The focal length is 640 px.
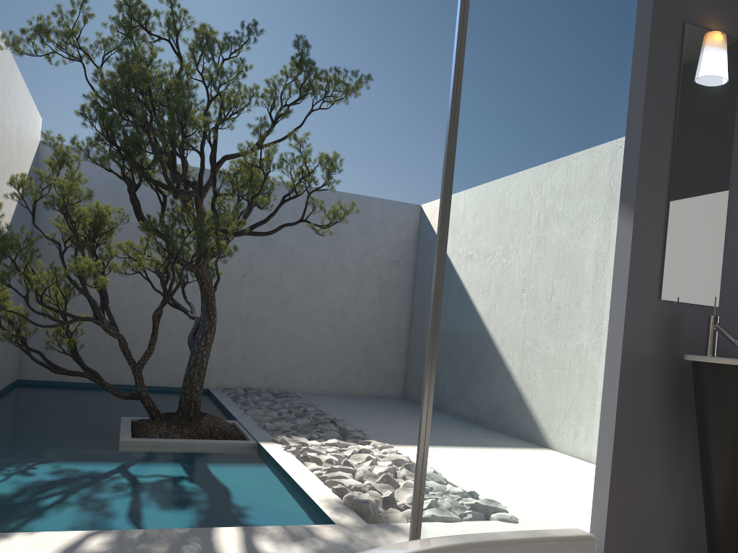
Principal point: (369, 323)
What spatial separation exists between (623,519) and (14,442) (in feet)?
12.8

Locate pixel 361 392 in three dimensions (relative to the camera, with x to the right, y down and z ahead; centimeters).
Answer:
(-10, 96, 879)

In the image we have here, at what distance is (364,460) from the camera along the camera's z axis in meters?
4.53

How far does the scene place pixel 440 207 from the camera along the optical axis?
8.62 ft

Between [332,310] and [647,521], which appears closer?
[647,521]

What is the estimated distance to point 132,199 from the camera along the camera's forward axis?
14.8 ft

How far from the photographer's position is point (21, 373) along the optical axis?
731cm

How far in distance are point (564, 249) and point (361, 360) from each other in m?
6.06

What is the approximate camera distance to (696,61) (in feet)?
9.61

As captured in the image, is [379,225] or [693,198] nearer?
[693,198]

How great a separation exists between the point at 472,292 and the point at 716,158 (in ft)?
4.54

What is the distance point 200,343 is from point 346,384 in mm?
3823

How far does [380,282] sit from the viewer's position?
884cm

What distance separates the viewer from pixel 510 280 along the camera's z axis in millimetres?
2759

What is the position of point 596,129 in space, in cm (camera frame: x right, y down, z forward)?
(103, -88, 290)

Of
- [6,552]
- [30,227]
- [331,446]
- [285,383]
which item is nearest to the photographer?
[6,552]

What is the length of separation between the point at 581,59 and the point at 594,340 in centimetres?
127

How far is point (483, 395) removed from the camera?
2727mm

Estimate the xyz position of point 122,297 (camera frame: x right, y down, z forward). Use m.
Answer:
(-2.96, -0.31, 7.68)

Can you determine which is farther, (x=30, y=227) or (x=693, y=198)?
(x=30, y=227)

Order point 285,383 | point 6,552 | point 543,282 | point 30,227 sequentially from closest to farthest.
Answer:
point 6,552 < point 543,282 < point 30,227 < point 285,383

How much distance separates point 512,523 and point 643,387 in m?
0.86

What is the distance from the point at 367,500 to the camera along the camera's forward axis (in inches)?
136
